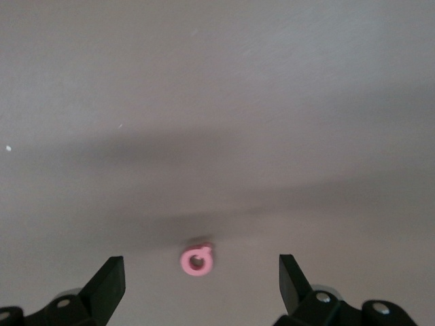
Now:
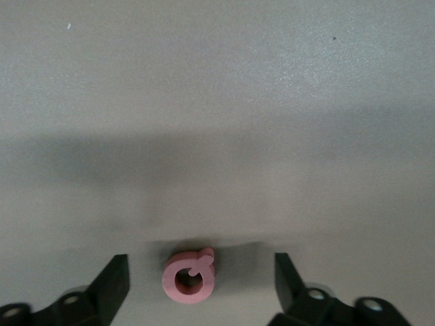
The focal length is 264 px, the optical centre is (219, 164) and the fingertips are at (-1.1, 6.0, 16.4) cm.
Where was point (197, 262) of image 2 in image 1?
[201, 251]
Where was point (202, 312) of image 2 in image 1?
[207, 281]
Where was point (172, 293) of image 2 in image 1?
[187, 269]
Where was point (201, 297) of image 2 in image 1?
[206, 272]
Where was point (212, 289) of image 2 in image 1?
[213, 267]
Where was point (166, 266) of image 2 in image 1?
[181, 253]
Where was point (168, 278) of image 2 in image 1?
[183, 261]
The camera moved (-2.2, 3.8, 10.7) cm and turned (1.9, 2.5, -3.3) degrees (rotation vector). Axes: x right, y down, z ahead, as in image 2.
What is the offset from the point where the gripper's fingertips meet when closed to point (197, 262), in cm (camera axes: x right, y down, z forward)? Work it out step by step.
Match in image 1: (201, 251)
Lens distortion: small
Without the rotation = (201, 251) rotated by (-1.9, -2.5, 3.3) degrees = (184, 260)
Shift in x = 184 - 197 = -13 px
Pixels from centre = 184 - 219 = -35 px
Depth = (focal length × move right - pixels from centre × move ahead) / shift = (264 × (-2.2) - (-35) × 10.7) / (-13) = (-580.8 - (-374.5)) / (-13) = -206.3 / (-13) = 15.9 cm
Right of the camera = (x - centre x) × depth / focal length = (197 - 219) × 15.9 / 264 = -1.3 cm
Down from the camera = (y - centre y) × depth / focal length = (262 - 164) × 15.9 / 264 = 5.9 cm
From the fingertips = (right, down, depth) - fingertips = (-1.3, 5.9, 15.9) - (-1.1, 6.0, 16.4) = (-0.2, -0.1, -0.5) cm
Between the fingers? yes
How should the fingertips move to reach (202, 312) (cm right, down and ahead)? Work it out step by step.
Match in image 1: (207, 281)
Lens distortion: small
Without the rotation = (207, 281) rotated by (-1.9, -2.5, 3.3) degrees = (188, 291)
Shift in y = 291 - 312 = -21 px
Pixels from centre = 291 - 164 = 127 px
Depth = (focal length × move down - pixels from centre × move ahead) / shift = (264 × 3.8 - 127 × 10.7) / (-21) = (1003.2 - 1358.9) / (-21) = -355.7 / (-21) = 16.9 cm
Right of the camera = (x - centre x) × depth / focal length = (202 - 219) × 16.9 / 264 = -1.1 cm
Down from the camera = (y - centre y) × depth / focal length = (312 - 164) × 16.9 / 264 = 9.5 cm
From the fingertips = (right, down, depth) - fingertips = (-1.1, 9.5, 16.9) - (-1.1, 6.0, 16.4) = (0.0, 3.5, 0.5) cm
Between the fingers? no
